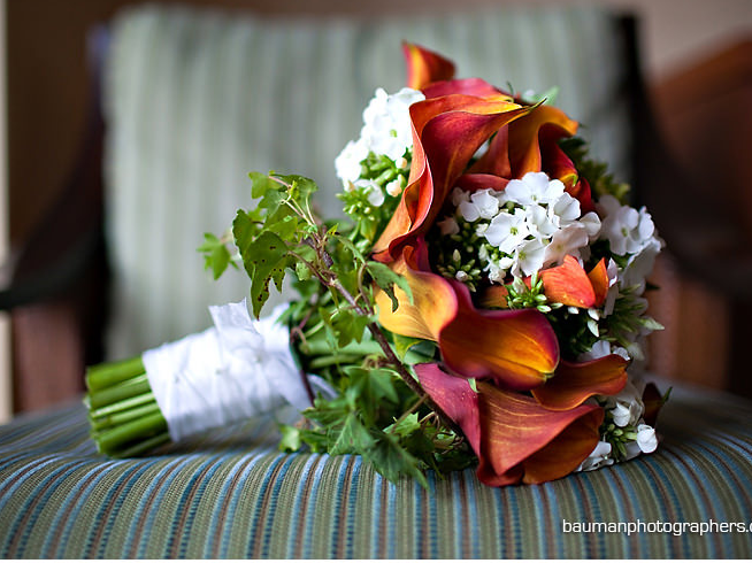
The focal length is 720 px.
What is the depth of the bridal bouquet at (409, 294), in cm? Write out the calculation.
Edge pixels: (85, 398), (663, 398)
True span ≈ 31.4 cm
Span in pixels = 663 - 85 = 578 px
Distance = focal length · true span / span in pixels = 720 · 31.4 / 578 = 39.1 cm
